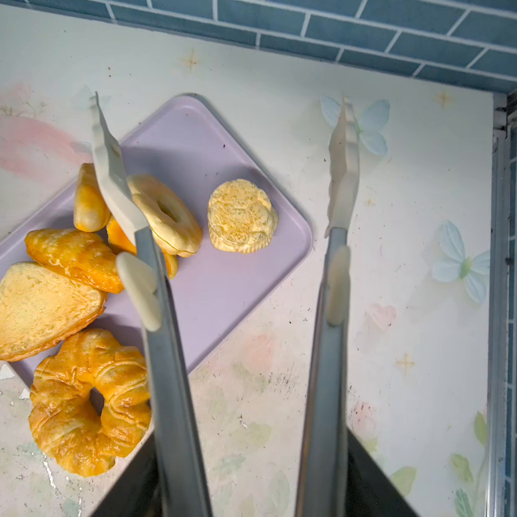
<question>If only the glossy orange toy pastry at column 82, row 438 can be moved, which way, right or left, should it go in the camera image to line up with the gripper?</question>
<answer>Right.</answer>
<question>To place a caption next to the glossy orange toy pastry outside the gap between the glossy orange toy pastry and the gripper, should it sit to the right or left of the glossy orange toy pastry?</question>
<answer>Left.</answer>
